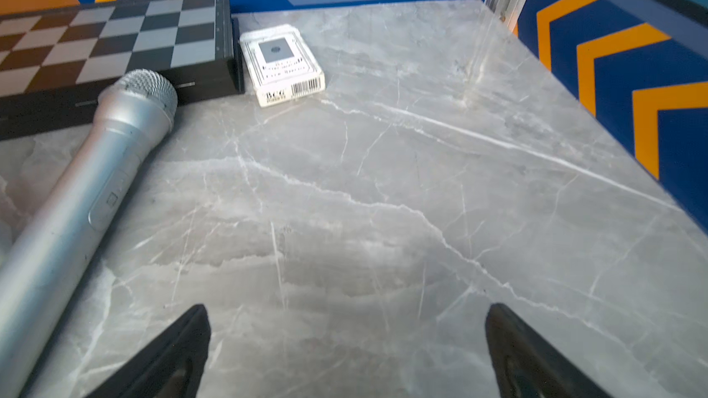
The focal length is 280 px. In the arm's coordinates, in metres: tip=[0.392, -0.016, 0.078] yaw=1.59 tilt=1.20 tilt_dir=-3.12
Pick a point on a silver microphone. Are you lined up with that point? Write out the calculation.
Silver microphone: pixel (28, 292)
Going straight down, the gripper lands at: (350, 357)
Offset right in the image ≈ -0.151 m
Offset up in the image ≈ 0.018 m
Image right, in the arm's axes = (cos(yaw), sin(yaw)) = (cos(1.59), sin(1.59)) = (-0.019, 1.000)
Image up, in the arm's axes = (-sin(yaw), cos(yaw)) = (-1.000, -0.019)
Move = offset right × image right + offset up × image up = -0.151 × (-0.019, 1.000) + 0.018 × (-1.000, -0.019) = (-0.015, -0.151) m
Goal = tip + move = (0.392, -0.016) + (-0.015, -0.151) = (0.377, -0.167) m
Length of the move = √((-0.015)² + (-0.151)²) = 0.152 m
Lined up (within 0.02 m)? 0.152 ≥ 0.02, so no
